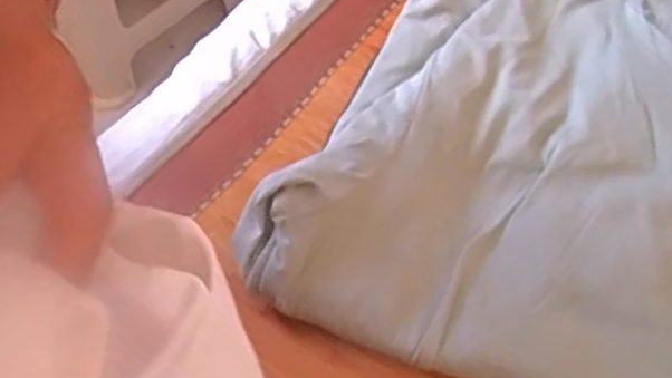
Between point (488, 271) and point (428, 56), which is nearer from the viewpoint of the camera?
point (488, 271)

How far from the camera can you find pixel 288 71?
1.832 feet

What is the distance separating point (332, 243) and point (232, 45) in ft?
0.67

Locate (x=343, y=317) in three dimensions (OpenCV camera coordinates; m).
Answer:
(0.006, 0.068, 0.429)

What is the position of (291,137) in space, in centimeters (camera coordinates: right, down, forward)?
(-2.8, -3.6, 52.3)

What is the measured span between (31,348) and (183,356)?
2.00 inches

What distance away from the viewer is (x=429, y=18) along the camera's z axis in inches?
21.30

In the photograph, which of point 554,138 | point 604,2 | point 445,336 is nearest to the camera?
point 445,336

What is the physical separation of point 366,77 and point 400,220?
11.0 centimetres

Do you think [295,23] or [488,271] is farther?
[295,23]

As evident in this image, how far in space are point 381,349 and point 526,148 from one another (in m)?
0.15

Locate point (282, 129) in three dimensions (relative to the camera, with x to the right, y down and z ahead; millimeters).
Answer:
(-34, -41, 528)

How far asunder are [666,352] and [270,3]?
1.217 feet

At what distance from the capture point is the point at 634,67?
1.654ft

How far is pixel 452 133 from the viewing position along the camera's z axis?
47.7 cm

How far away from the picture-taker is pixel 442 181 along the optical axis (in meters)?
0.47

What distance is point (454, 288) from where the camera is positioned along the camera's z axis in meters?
0.44

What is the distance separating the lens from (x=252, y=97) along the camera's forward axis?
0.54m

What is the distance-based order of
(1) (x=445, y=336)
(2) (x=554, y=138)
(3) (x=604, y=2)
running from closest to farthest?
(1) (x=445, y=336), (2) (x=554, y=138), (3) (x=604, y=2)

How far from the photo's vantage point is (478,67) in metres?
0.50

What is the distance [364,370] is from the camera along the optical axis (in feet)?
1.44

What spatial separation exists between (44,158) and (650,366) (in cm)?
31.9

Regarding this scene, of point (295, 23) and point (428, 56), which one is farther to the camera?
point (295, 23)
